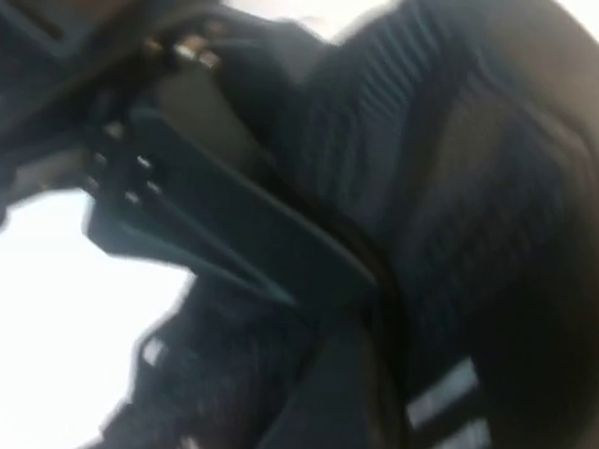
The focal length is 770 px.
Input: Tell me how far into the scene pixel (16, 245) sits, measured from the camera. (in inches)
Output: Roughly 26.3 inches
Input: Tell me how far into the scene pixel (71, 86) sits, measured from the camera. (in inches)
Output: Roughly 6.8 inches
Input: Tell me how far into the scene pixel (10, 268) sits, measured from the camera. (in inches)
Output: Roughly 25.8 inches
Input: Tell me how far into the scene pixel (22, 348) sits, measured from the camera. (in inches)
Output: Roughly 23.7 inches
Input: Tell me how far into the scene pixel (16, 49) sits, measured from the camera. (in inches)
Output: Roughly 7.4 inches
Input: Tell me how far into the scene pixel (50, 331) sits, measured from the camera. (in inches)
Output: Roughly 23.9 inches
